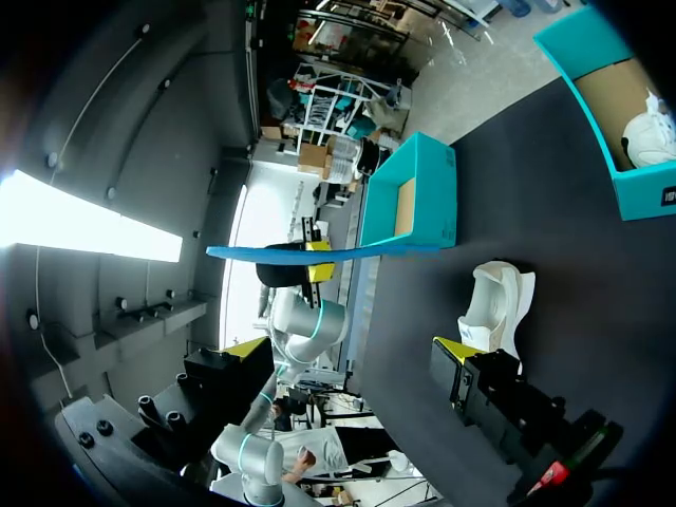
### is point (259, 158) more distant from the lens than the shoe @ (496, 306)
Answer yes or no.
Yes

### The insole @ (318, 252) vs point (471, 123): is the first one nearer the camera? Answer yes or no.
Yes

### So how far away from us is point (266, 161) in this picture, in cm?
460.2 cm

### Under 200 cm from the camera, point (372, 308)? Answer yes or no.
Yes

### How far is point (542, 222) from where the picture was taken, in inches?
11.3 in

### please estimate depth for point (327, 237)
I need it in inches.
96.3 in

